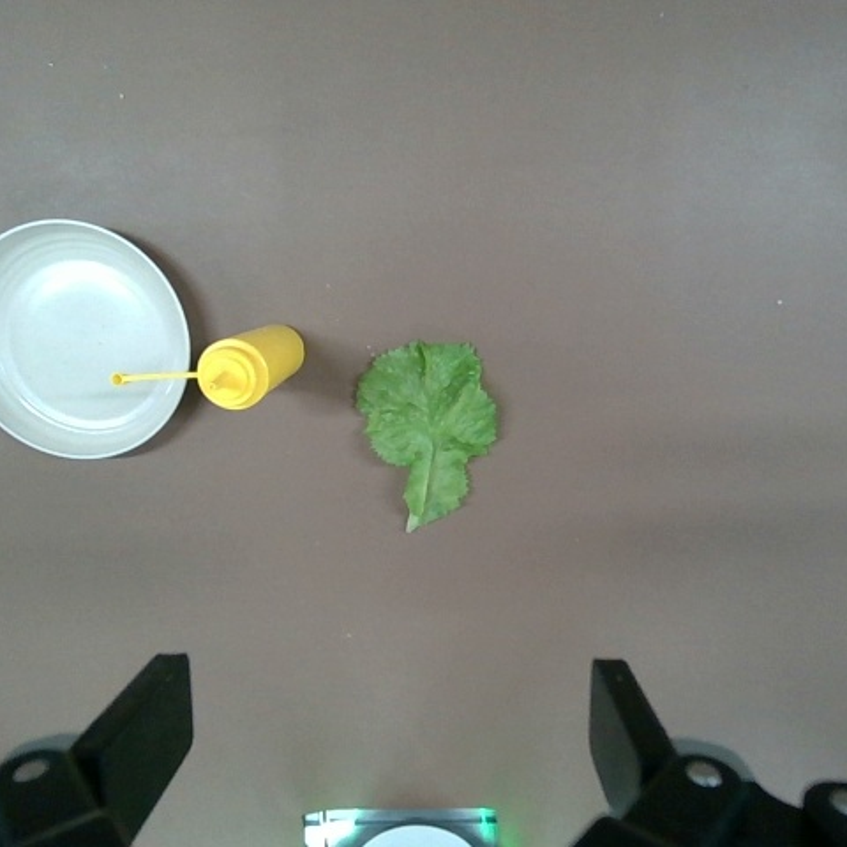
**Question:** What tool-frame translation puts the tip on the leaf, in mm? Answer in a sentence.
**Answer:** 3 mm right, 25 mm up and 425 mm forward to get there.

